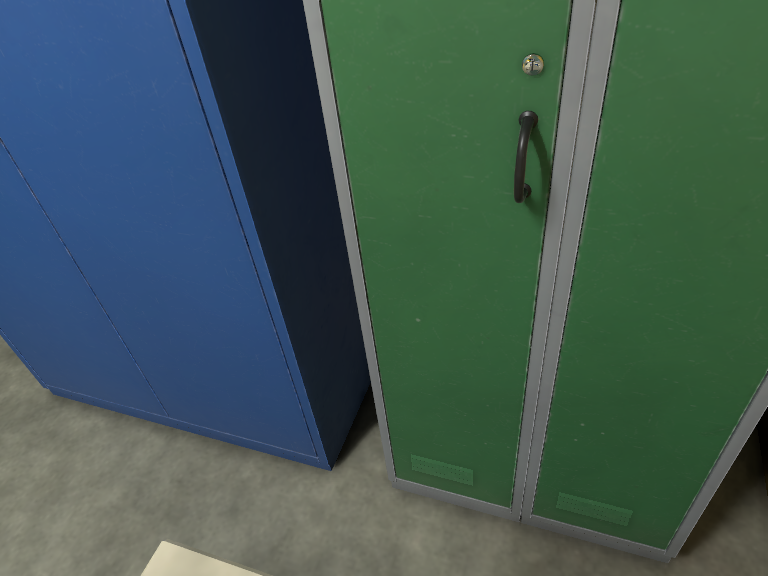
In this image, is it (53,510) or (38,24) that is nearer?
(38,24)

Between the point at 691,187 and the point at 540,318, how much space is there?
0.887 feet

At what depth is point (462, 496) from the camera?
1.223m

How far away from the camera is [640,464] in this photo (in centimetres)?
94.4

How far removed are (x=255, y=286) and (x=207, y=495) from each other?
67.1 cm

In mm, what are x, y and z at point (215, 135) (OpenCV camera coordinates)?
(-230, -209, 769)

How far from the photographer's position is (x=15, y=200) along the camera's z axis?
1030mm

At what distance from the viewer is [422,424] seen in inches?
42.64

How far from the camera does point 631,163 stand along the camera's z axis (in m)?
0.603

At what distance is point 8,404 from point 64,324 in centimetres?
54.6

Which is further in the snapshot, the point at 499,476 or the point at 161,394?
the point at 161,394

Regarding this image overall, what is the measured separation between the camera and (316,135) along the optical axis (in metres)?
1.013

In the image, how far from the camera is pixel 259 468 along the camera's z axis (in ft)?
4.589

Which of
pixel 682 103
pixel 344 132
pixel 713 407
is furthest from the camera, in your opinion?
pixel 713 407

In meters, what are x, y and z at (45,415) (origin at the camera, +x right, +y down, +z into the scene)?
(-0.956, 0.360, 1.588)

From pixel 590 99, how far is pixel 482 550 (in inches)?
38.64

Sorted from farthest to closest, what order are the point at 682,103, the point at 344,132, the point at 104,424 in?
the point at 104,424 > the point at 344,132 > the point at 682,103

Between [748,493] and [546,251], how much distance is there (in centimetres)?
93.4

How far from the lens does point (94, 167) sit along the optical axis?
0.896 metres

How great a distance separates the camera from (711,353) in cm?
73.9

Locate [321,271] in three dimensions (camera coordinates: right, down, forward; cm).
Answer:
(-12.5, -3.3, 112.5)

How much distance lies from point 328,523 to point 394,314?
64.1cm
